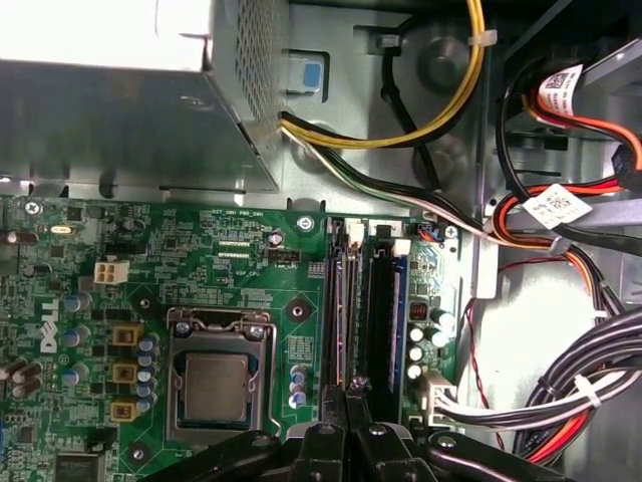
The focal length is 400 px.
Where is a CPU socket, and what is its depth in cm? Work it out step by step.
Location: (217, 356)
Opposite edges: (169, 375), (265, 376)
Size in pixels = √((265 - 169)² + (376 - 375)²) = 96 px
True size ≈ 4.6 cm
Depth = focal length × true size / size in pixels = 400 × 4.6 / 96 = 19.2 cm
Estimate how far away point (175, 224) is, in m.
0.196
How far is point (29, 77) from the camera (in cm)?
6.0
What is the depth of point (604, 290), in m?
0.168
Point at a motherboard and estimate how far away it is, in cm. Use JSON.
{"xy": [168, 330], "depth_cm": 19.4}
